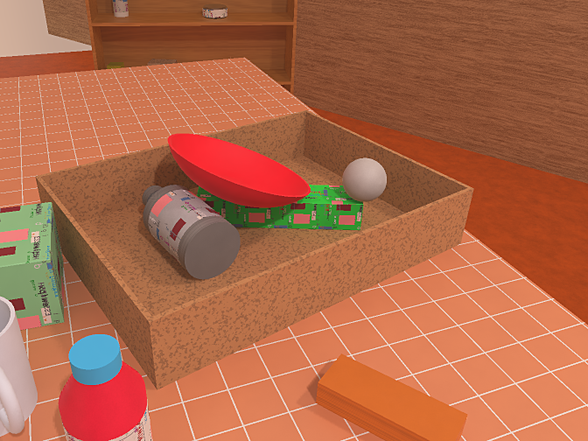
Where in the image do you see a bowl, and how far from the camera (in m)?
[237,171], 0.709 m

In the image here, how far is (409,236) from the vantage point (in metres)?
0.606

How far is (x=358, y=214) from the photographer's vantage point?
68.2 centimetres

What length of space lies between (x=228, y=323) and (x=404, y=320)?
0.595ft

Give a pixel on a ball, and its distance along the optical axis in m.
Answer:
(364,179), 0.647 m

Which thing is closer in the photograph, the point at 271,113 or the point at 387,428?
the point at 387,428

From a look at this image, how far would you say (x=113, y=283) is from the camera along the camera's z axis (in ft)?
1.582

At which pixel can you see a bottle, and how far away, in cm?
(190, 230), 56.3 cm

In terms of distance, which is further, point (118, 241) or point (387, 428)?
point (118, 241)

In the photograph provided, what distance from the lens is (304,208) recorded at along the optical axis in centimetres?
67.5

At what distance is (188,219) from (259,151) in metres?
0.266

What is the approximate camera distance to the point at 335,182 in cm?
80.2

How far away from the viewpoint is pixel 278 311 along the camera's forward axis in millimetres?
523

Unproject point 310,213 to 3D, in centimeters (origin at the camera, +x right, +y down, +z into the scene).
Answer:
(1.9, -0.9, 67.9)

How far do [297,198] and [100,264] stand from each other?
219 millimetres

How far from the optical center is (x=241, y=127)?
77.6 cm

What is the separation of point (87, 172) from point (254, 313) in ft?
0.982

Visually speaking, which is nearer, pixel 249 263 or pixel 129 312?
pixel 129 312

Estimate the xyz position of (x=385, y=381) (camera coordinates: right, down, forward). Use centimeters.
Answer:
(7.4, 13.0, 45.8)

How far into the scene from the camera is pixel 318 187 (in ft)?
2.317
